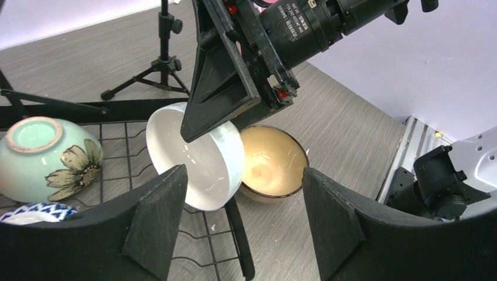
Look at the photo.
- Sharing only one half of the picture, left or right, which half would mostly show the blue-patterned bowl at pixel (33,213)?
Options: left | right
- left
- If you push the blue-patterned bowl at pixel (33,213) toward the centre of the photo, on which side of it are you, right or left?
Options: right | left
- left
